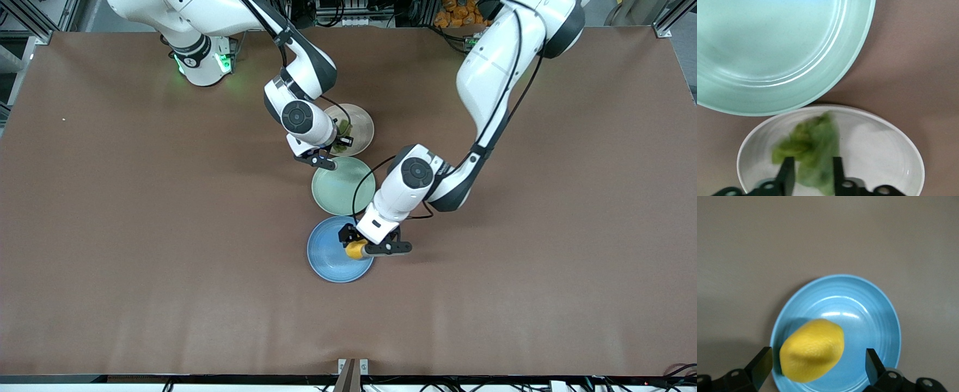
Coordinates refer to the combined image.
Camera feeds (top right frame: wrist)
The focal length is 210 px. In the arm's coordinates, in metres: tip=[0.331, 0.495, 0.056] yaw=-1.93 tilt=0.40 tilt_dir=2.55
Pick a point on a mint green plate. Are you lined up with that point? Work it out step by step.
Mint green plate: at (761, 31)
Where the gripper would land: (817, 143)
Offset right in the picture ≈ -0.043 m
Offset up in the picture ≈ 0.096 m
Picture right, in the arm's axes = (cos(yaw), sin(yaw)) = (cos(-1.93), sin(-1.93)) = (-0.352, -0.936)
Picture up, in the arm's axes = (-sin(yaw), cos(yaw)) = (0.936, -0.352)
Move = offset right × picture right + offset up × picture up = -0.043 × (-0.352, -0.936) + 0.096 × (0.936, -0.352) = (0.105, 0.006) m
Target = tip + move = (0.331, 0.495) + (0.105, 0.006) = (0.436, 0.501) m
Distance to move = √(0.105² + 0.006²) = 0.105 m
Lined up (within 0.02 m)? 0.105 ≥ 0.02, so no
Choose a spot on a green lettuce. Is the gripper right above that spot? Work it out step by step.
Green lettuce: at (811, 149)
Where the gripper would land: (817, 143)
Offset right in the picture ≈ -0.005 m
Offset up in the picture ≈ -0.005 m
Picture right, in the arm's axes = (cos(yaw), sin(yaw)) = (cos(-1.93), sin(-1.93)) = (-0.352, -0.936)
Picture up, in the arm's axes = (-sin(yaw), cos(yaw)) = (0.936, -0.352)
Move = offset right × picture right + offset up × picture up = -0.005 × (-0.352, -0.936) + (-0.005) × (0.936, -0.352) = (-0.003, 0.006) m
Target = tip + move = (0.331, 0.495) + (-0.003, 0.006) = (0.328, 0.501) m
Distance to move = √((-0.003)² + 0.006²) = 0.007 m
Lined up (within 0.02 m)? 0.007 < 0.02, so yes
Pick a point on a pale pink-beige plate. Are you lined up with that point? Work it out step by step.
Pale pink-beige plate: at (885, 155)
Where the gripper would land: (817, 143)
Offset right in the picture ≈ 0.066 m
Offset up in the picture ≈ -0.027 m
Picture right, in the arm's axes = (cos(yaw), sin(yaw)) = (cos(-1.93), sin(-1.93)) = (-0.352, -0.936)
Picture up, in the arm's axes = (-sin(yaw), cos(yaw)) = (0.936, -0.352)
Move = offset right × picture right + offset up × picture up = 0.066 × (-0.352, -0.936) + (-0.027) × (0.936, -0.352) = (-0.049, -0.052) m
Target = tip + move = (0.331, 0.495) + (-0.049, -0.052) = (0.282, 0.443) m
Distance to move = √((-0.049)² + (-0.052)²) = 0.071 m
Lined up (within 0.02 m)? 0.071 ≥ 0.02, so no
